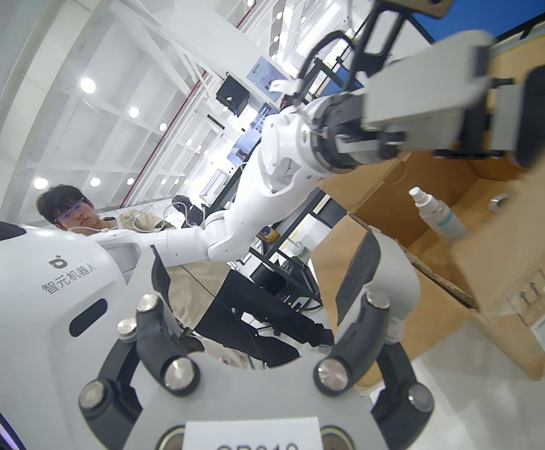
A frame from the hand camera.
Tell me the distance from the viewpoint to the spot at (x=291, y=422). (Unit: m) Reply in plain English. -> Seen from the camera, the spot at (x=291, y=422) lies at a depth of 0.047 meters.
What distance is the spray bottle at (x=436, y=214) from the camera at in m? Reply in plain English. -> From the viewpoint of this photo, the spray bottle at (x=436, y=214) is 0.318 meters away.
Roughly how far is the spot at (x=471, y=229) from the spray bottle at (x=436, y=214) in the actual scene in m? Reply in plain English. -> The estimated distance from the spray bottle at (x=436, y=214) to the spot at (x=471, y=229) is 0.092 meters.
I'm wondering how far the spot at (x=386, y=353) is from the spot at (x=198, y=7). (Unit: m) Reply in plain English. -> The real-world distance between the spot at (x=198, y=7) and the spot at (x=386, y=353) is approximately 5.116 meters.
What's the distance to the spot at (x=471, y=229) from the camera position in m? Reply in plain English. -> The distance between the lens and the spot at (x=471, y=229) is 0.337 meters.
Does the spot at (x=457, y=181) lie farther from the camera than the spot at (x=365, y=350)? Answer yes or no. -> Yes
